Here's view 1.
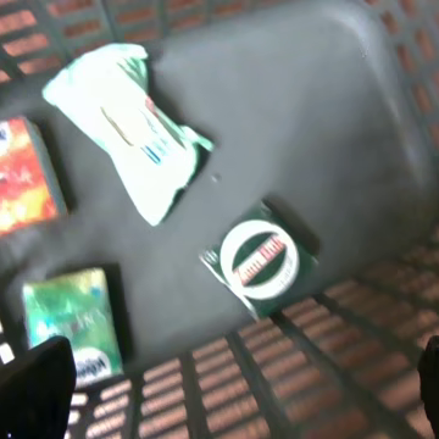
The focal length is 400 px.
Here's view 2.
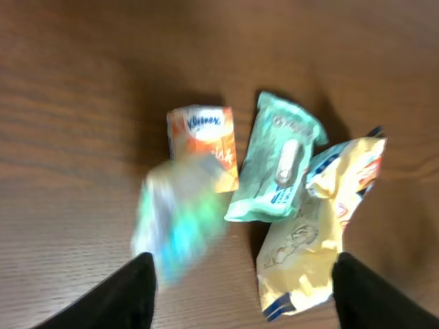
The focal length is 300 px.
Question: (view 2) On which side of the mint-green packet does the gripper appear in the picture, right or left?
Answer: Left

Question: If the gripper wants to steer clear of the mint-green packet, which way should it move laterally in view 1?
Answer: Right

